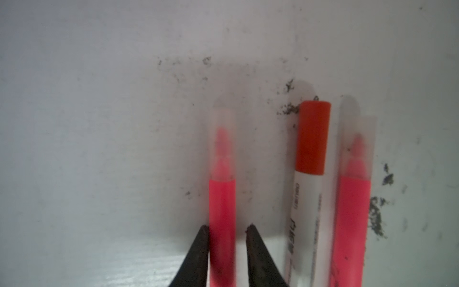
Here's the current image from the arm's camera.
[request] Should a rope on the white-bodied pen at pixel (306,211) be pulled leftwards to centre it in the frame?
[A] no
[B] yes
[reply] [B]
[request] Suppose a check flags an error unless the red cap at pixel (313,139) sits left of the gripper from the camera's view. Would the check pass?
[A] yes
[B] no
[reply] [B]
